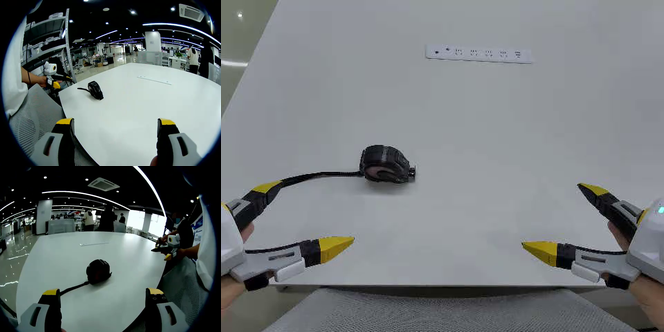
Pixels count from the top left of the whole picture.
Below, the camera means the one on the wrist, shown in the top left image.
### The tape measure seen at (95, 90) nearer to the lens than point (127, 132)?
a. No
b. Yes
a

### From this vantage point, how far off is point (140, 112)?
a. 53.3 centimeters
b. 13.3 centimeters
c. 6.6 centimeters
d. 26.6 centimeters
d

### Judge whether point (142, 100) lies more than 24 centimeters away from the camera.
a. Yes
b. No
a

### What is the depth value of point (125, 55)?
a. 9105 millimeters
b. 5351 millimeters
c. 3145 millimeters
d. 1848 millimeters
b

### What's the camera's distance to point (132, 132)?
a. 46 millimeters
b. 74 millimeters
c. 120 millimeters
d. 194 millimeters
d

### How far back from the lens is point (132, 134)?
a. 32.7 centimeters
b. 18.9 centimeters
b

